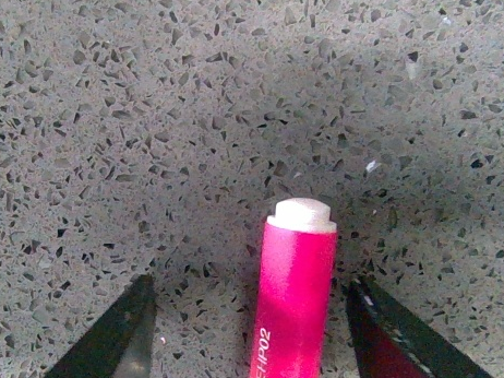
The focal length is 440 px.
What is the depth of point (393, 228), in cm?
10.0
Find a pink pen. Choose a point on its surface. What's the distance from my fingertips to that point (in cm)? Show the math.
Where the fingertips would meet: pixel (241, 292), depth ≈ 10.0 cm
Pink pen: pixel (299, 240), depth ≈ 8.8 cm
Ahead = object depth - fingertip depth = 8.8 - 10.0 = -1.2 cm
Right of the fingertips ≈ 1.1 cm
Down from the fingertips ≈ -1.3 cm
Total distance = √(ahead² + right² + down²) = √((-1.2)² + 1.1² + (-1.3)²) = 2.1 cm
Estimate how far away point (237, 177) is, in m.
0.100
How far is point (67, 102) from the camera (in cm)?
9.9
